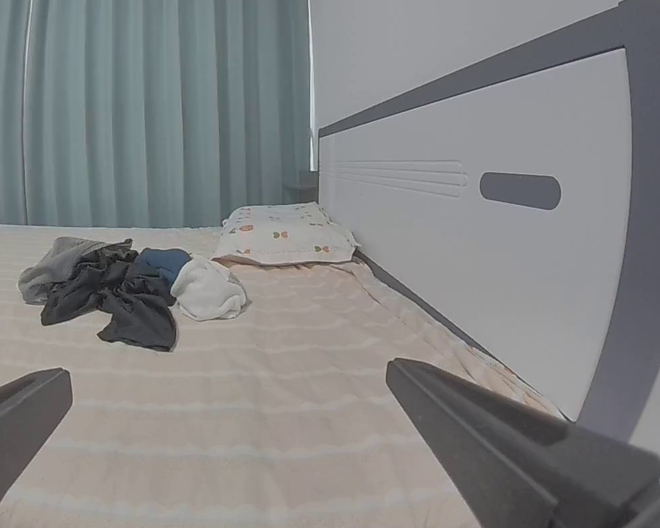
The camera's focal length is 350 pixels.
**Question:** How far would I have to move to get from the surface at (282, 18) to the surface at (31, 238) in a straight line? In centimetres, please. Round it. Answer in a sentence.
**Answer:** The segment joining the surface at (282, 18) and the surface at (31, 238) has a length of 174 cm.

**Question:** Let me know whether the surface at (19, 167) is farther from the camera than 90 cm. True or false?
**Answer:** true

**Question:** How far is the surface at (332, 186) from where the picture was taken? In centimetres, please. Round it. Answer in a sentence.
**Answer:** Measured from the camera, the surface at (332, 186) is 138 cm away.

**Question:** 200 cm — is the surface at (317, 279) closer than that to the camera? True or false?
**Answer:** true

